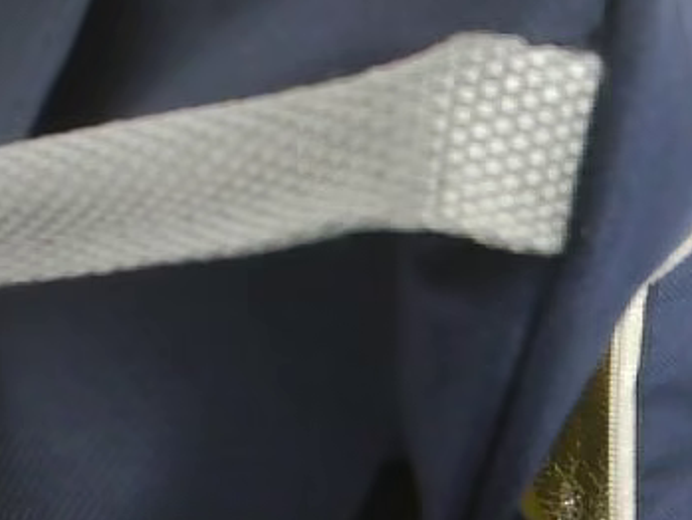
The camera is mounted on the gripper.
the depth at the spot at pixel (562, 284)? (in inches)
3.8
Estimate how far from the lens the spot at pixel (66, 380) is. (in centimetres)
12.3
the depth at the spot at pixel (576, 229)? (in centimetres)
9.7
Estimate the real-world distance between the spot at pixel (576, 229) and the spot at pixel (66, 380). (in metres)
0.066
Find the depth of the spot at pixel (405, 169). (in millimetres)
96
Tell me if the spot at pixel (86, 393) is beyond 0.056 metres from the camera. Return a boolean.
true
